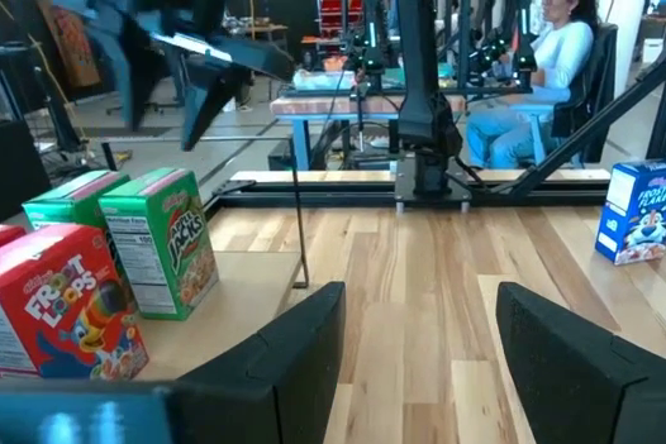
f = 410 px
Query: Camera-wise, the blue cereal box at x=647, y=182 or the green box at x=152, y=208, which is closer?
Result: the green box
Query: Wider than 16 cm? I mean the green box at x=152, y=208.
Result: no
Query: Depth reading at the red box at x=60, y=323, in centimeters? A rough figure will do.
Result: about 25 cm
